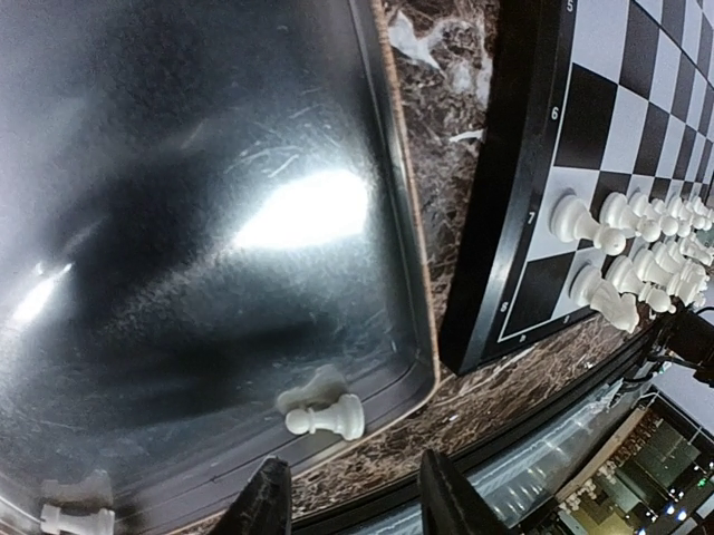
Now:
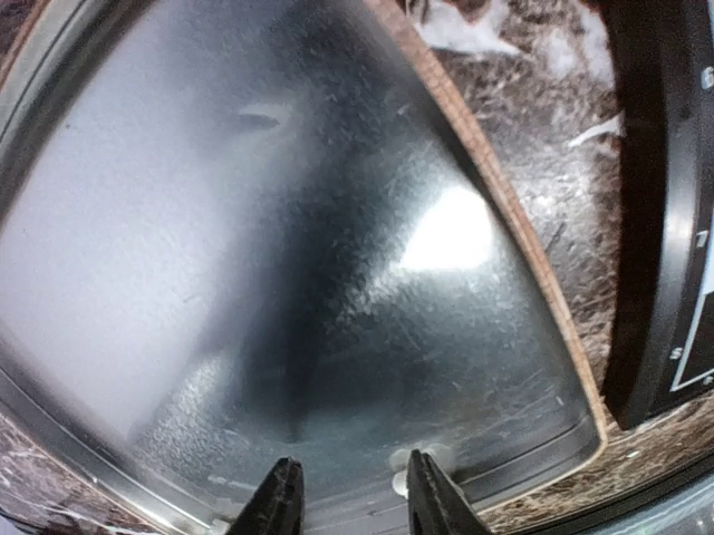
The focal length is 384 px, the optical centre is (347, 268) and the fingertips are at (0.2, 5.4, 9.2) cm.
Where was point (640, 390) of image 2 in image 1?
[476, 336]
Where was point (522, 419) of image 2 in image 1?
[363, 361]
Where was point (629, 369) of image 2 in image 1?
[466, 321]
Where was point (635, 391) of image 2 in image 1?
[472, 337]
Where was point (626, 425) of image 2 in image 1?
[461, 369]
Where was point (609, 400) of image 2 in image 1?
[444, 353]
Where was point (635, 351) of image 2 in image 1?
[472, 306]
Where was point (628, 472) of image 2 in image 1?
[448, 436]
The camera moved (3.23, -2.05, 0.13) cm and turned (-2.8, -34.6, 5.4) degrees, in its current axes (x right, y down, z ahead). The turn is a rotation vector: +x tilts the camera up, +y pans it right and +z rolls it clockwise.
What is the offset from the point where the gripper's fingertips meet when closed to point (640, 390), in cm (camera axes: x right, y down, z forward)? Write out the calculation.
In image 1: (476, 336)
Lens distortion: too large to triangulate
Depth ≈ 7.5 cm
Right of the camera ≈ 7.6 cm
Down from the camera ≈ 3.1 cm
From the fingertips = (right, down, depth) − fingertips = (7.6, 3.1, 7.5) − (0.2, 5.4, 9.2) = (7.4, -2.3, -1.7) cm
Is that point where the fingertips would close? no
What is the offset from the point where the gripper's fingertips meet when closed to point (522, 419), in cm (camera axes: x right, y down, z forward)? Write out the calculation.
In image 1: (363, 361)
Lens distortion: too large to triangulate
Depth ≈ 9.8 cm
Right of the camera ≈ 5.1 cm
Down from the camera ≈ 4.4 cm
From the fingertips = (right, down, depth) − fingertips = (5.1, 4.4, 9.8) − (0.2, 5.4, 9.2) = (4.9, -1.0, 0.6) cm
Is that point where the fingertips would close? maybe
